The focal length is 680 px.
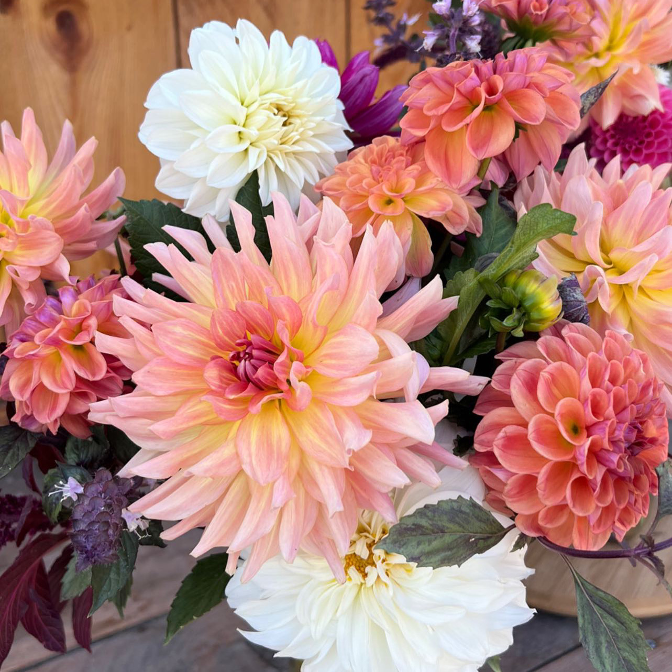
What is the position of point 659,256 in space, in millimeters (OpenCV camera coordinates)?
(166, -41, 350)

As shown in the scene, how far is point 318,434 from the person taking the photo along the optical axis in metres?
0.28

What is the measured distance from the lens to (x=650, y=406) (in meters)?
0.31

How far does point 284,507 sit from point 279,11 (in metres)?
0.69

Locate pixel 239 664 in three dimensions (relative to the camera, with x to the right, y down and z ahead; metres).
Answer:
(-0.07, 0.24, 0.49)

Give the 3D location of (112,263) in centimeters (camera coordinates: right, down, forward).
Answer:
(-26, -9, 81)

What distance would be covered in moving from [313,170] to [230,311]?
0.16 metres

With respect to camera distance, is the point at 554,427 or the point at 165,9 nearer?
the point at 554,427

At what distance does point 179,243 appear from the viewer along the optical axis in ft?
1.21

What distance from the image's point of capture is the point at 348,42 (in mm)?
874

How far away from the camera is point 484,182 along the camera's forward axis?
1.26 ft

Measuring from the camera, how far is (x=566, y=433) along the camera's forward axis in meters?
0.30

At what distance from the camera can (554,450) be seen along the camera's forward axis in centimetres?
30

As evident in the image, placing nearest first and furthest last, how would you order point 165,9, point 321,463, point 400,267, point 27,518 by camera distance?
point 321,463 < point 400,267 < point 27,518 < point 165,9

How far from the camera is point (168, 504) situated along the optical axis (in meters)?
0.29

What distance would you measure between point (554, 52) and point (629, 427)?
10.4 inches

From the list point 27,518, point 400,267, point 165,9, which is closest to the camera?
point 400,267

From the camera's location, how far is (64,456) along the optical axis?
423mm

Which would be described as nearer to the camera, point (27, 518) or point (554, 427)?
point (554, 427)

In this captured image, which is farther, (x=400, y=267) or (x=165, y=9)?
(x=165, y=9)

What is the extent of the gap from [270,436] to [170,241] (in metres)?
0.18

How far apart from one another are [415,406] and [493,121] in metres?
0.16

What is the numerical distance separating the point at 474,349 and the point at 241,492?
140 millimetres
